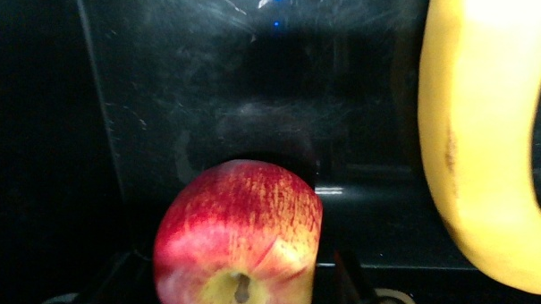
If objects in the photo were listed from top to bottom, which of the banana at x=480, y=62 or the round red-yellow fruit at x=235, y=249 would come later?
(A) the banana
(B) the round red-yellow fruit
B
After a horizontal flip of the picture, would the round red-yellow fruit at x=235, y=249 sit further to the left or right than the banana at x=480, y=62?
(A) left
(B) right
B
